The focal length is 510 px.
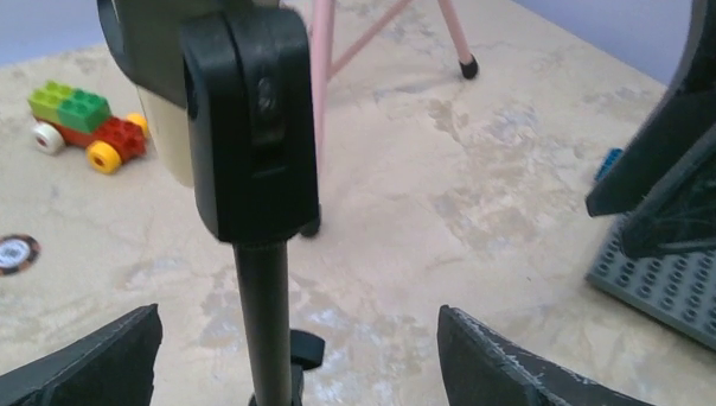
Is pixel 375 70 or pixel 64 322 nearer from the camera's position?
pixel 64 322

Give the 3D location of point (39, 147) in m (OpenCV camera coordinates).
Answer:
(-0.302, -0.053, 0.465)

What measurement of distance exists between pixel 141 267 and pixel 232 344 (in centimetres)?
10.1

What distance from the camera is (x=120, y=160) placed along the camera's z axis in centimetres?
44.9

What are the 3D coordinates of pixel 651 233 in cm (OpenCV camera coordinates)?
(11.0, 1.2, 19.7)

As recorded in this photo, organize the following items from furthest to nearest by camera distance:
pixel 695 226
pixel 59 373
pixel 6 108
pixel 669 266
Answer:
1. pixel 6 108
2. pixel 669 266
3. pixel 695 226
4. pixel 59 373

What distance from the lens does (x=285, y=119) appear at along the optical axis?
0.08m

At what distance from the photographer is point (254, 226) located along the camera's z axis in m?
0.09

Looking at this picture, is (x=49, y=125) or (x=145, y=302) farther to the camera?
(x=49, y=125)

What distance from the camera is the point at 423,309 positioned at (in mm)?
382

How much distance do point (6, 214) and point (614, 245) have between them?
0.50 m

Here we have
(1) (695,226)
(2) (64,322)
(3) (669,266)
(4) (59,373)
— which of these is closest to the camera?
(4) (59,373)

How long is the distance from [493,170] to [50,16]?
52.8cm

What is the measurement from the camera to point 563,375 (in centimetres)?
9.5

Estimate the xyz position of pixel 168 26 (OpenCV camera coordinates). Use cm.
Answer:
(-3.4, -3.2, 9.2)

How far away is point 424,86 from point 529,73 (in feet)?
0.46

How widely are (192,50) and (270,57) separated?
0.039 feet

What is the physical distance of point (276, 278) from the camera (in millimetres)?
114

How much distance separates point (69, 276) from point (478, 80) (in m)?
0.48

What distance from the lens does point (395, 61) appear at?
635 millimetres

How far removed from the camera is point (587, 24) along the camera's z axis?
72.2 cm

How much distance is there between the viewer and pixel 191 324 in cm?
35.1

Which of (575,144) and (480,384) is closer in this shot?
(480,384)
